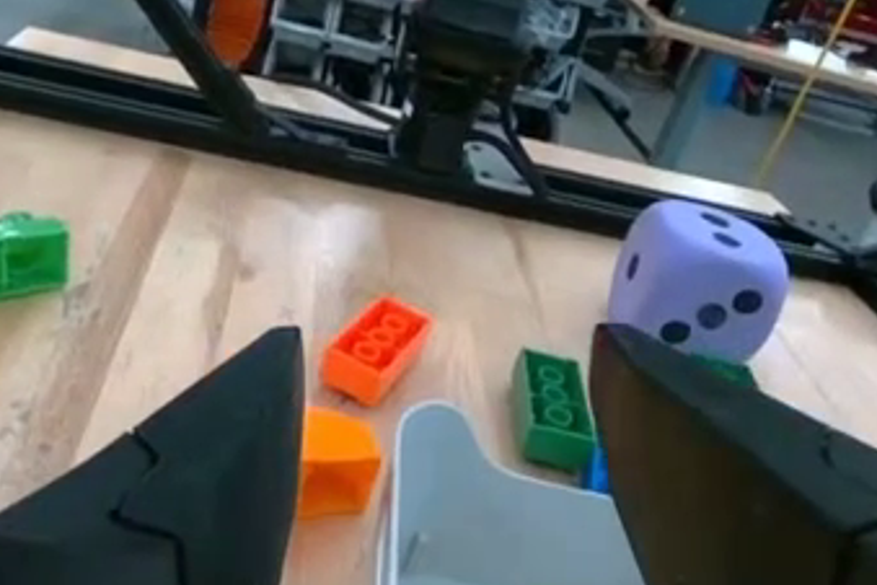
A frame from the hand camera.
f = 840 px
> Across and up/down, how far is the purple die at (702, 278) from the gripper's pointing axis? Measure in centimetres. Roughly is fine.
18 cm to the right and 15 cm down
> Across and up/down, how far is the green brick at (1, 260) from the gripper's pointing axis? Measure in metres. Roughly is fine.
0.18 m to the left and 0.11 m down
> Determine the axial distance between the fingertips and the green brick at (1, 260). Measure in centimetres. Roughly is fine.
about 27 cm
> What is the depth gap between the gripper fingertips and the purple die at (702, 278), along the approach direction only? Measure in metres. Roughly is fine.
about 0.34 m
